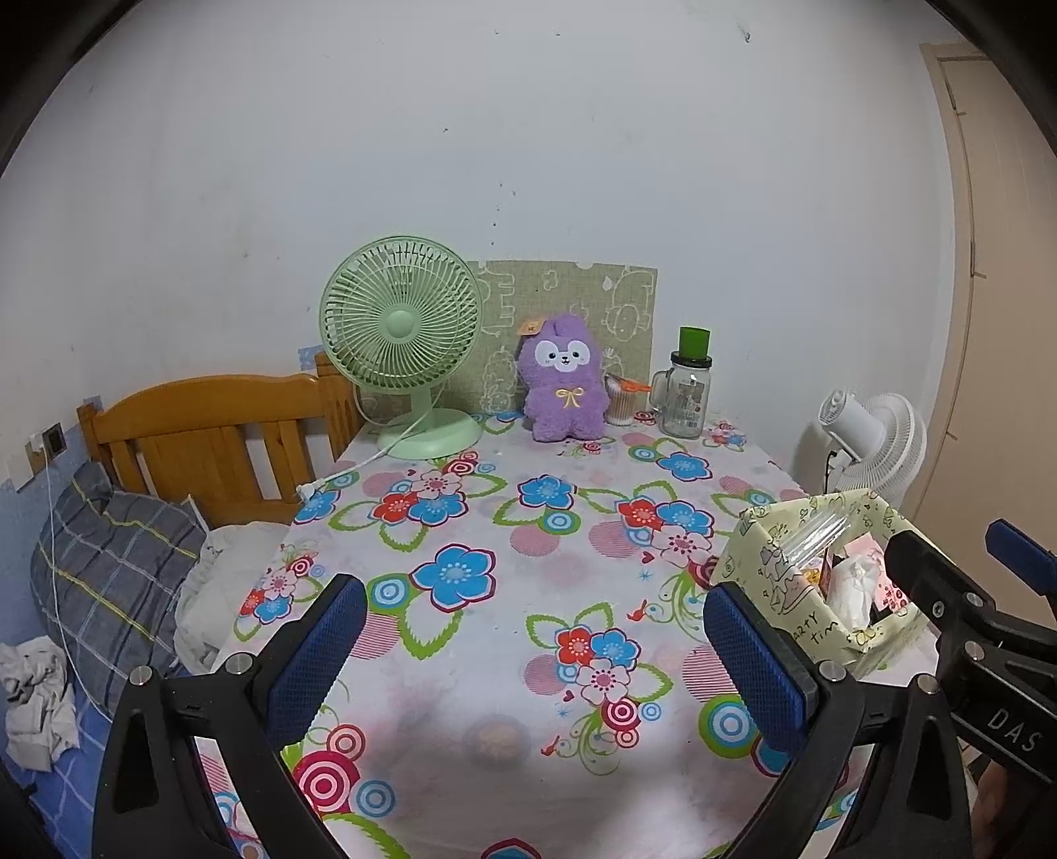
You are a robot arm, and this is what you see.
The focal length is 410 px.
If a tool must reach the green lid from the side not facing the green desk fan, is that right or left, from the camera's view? right
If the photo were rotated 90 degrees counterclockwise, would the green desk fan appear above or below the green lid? below
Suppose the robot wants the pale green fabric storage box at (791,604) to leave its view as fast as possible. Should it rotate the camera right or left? left
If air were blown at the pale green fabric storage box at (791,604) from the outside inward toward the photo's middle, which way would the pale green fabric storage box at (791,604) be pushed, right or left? left
